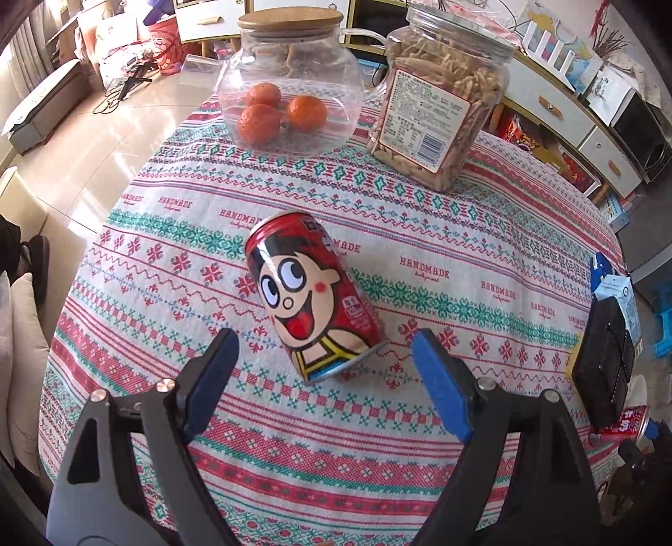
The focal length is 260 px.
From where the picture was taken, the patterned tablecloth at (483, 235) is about 7.5 in away.
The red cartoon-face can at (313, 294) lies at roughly 4.5 in from the camera.
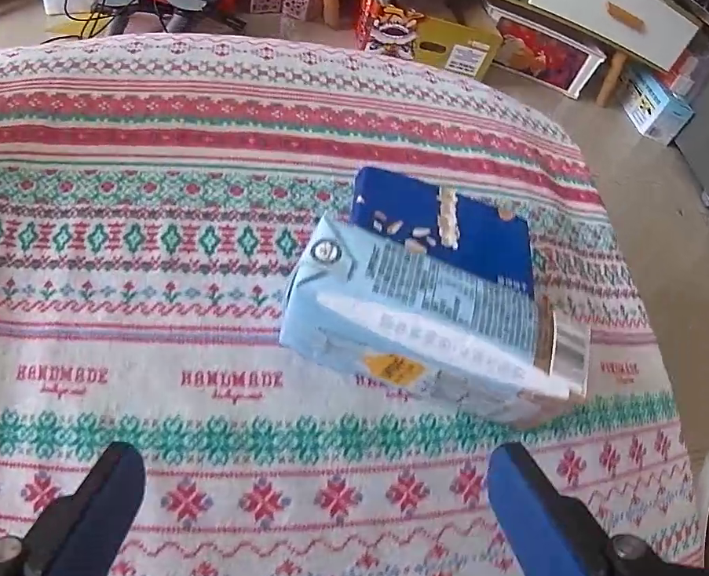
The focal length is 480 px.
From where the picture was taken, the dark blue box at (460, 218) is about 8.9 in away.
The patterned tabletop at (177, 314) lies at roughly 7.4 in from the camera.
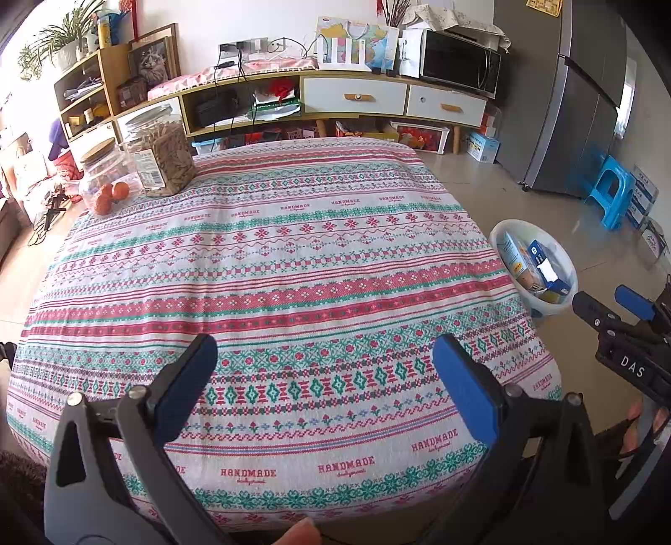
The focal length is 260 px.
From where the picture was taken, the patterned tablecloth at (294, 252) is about 11.3 in away.
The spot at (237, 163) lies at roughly 17.0 in from the camera.
